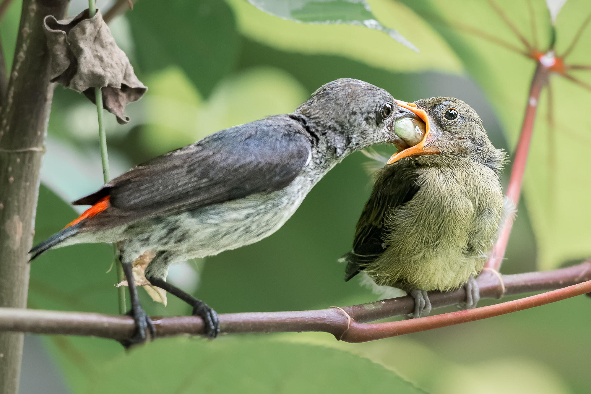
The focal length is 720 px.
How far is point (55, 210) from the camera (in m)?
0.155
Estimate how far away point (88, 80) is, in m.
0.121
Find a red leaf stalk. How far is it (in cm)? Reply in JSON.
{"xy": [520, 162], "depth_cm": 16.4}
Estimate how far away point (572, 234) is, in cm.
18.4
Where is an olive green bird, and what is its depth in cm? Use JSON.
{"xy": [432, 205], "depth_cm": 14.8}
